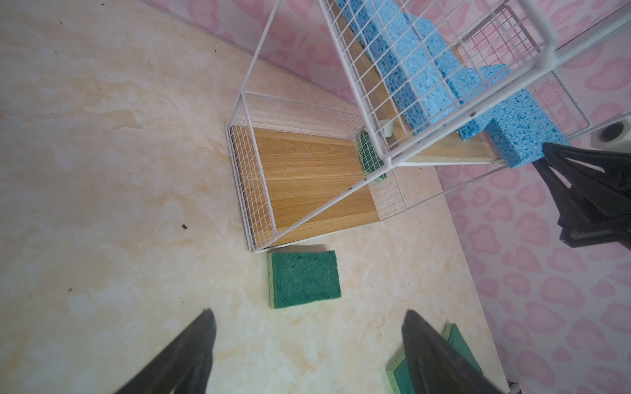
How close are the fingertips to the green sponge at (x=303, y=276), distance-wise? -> about 23.6 centimetres
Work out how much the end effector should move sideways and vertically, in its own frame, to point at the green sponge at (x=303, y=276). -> left: 0.9 centimetres, then down: 15.7 centimetres
